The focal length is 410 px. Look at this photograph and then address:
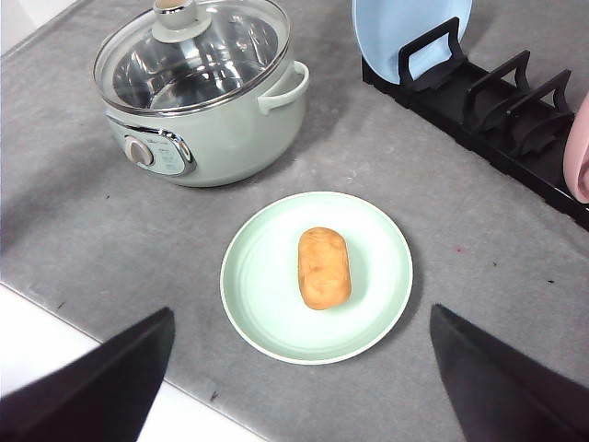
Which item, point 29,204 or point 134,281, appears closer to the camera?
point 134,281

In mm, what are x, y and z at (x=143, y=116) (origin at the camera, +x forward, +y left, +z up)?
(442, 169, 109)

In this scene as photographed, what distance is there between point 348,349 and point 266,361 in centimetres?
8.3

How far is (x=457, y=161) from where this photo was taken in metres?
0.518

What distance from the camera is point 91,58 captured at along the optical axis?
775 millimetres

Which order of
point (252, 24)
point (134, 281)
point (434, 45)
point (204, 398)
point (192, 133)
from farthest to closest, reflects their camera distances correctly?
point (434, 45), point (252, 24), point (134, 281), point (192, 133), point (204, 398)

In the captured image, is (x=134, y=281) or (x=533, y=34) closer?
(x=134, y=281)

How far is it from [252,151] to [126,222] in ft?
0.623

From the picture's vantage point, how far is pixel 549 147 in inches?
19.76

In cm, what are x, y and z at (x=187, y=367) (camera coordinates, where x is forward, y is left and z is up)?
(41.4, 11.4, -14.7)

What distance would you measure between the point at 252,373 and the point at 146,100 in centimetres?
36.3

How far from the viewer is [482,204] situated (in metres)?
0.478

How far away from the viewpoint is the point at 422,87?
577mm

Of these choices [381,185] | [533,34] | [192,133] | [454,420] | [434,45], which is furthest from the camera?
[533,34]

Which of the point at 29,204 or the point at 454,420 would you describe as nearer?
the point at 454,420

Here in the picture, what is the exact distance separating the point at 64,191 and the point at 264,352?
1.268ft

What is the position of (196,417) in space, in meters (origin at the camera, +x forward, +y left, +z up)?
(0.387, 0.098, -0.183)

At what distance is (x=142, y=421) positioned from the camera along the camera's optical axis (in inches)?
4.13

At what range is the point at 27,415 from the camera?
0.232 feet

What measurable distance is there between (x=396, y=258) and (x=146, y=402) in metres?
0.359

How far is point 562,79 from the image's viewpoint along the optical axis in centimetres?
47.7

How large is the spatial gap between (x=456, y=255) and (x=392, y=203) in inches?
3.72

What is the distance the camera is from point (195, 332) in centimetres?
43.5
